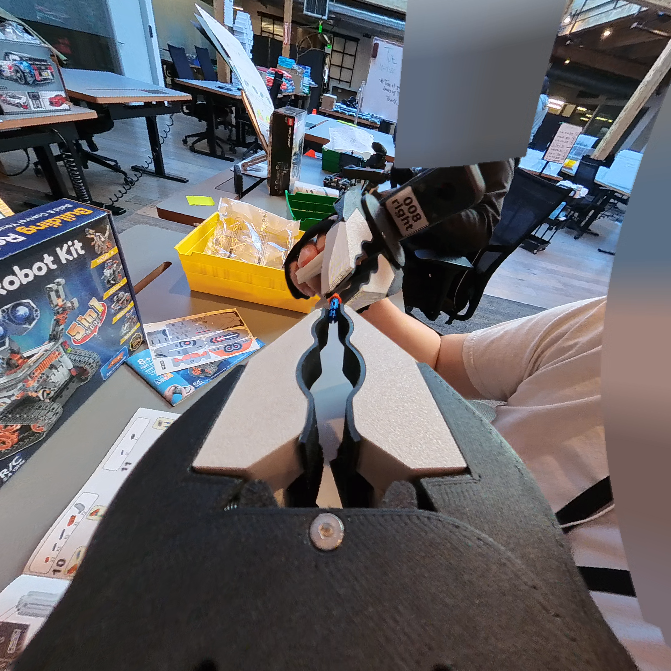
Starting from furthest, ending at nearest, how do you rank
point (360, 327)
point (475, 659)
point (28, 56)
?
point (28, 56), point (360, 327), point (475, 659)

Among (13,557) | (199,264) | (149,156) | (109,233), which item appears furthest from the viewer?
(149,156)

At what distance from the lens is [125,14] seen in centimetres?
452.1

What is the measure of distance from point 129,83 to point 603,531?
367.5cm

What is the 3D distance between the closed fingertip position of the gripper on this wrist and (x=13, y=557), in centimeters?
40.2

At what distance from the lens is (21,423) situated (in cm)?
30.6

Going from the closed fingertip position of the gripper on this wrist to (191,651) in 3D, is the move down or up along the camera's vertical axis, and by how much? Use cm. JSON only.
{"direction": "down", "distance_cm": 5.7}

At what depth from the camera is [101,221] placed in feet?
1.102

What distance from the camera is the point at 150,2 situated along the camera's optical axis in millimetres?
4802

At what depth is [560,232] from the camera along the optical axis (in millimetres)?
4502

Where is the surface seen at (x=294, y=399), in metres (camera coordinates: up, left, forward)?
(-0.019, 0.012, 0.082)

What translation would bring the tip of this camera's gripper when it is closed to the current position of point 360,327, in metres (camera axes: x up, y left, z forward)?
(-0.011, -0.011, -0.038)

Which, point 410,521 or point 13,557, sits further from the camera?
point 13,557

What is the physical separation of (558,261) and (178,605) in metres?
4.520

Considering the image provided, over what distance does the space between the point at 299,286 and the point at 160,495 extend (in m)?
0.227

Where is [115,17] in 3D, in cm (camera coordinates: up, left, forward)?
(492.0, 341.5, 436.3)

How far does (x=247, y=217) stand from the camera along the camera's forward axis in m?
0.654

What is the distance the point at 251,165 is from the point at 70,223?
1.167m

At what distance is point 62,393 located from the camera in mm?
346

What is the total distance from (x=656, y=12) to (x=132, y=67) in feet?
27.009

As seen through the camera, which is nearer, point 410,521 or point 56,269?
point 410,521

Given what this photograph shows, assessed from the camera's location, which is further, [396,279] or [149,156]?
[149,156]

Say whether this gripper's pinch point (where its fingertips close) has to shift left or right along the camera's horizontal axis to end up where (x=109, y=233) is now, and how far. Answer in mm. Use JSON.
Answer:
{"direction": "left", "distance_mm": 282}

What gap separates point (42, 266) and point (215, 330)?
0.894 ft

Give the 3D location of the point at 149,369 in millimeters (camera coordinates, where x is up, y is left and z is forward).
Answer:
(-54, 293, 444)

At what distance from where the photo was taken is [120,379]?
42.9 cm

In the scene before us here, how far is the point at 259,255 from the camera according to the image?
0.631 m
